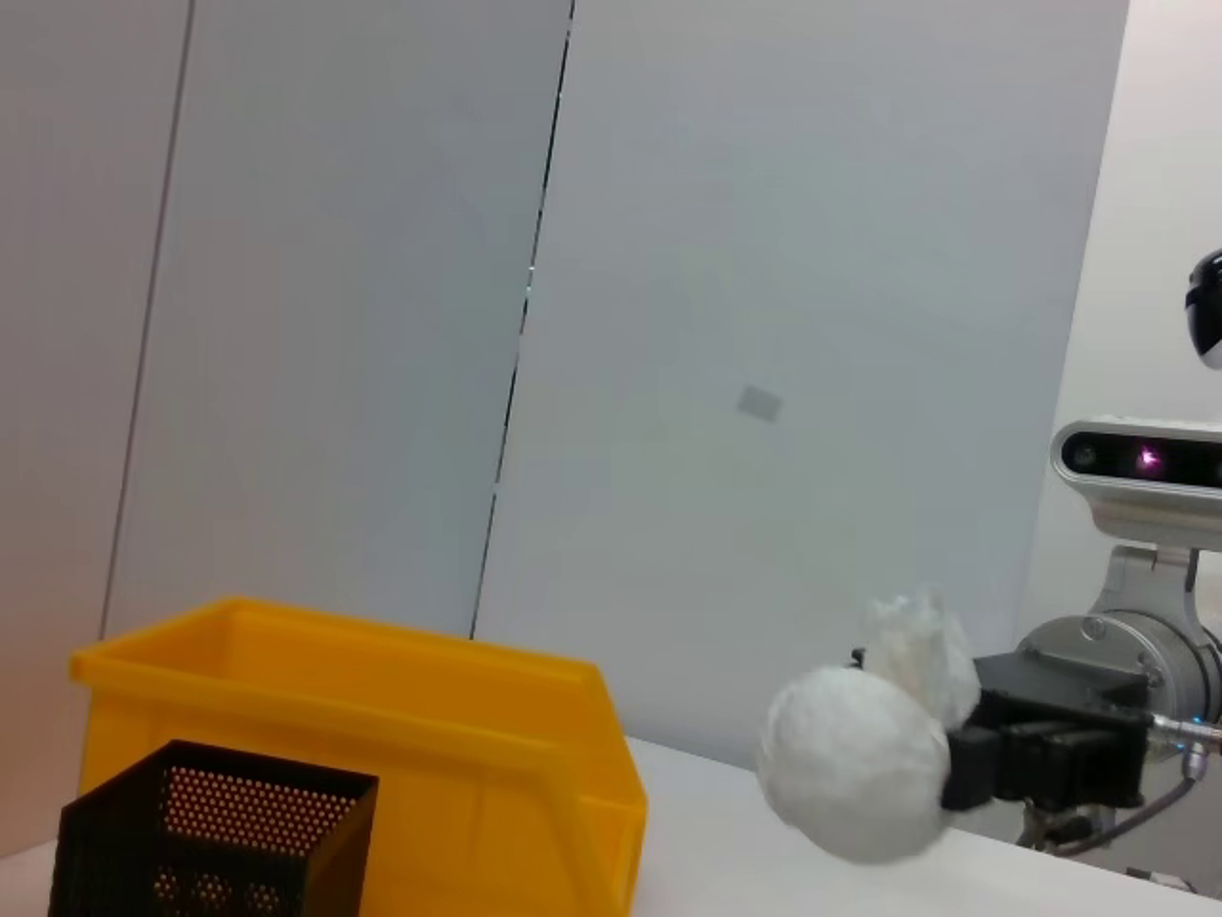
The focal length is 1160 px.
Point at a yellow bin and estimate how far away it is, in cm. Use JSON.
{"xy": [510, 797], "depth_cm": 42.1}
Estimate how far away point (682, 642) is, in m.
0.891
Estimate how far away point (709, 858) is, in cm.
66.8
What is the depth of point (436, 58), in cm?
74.3
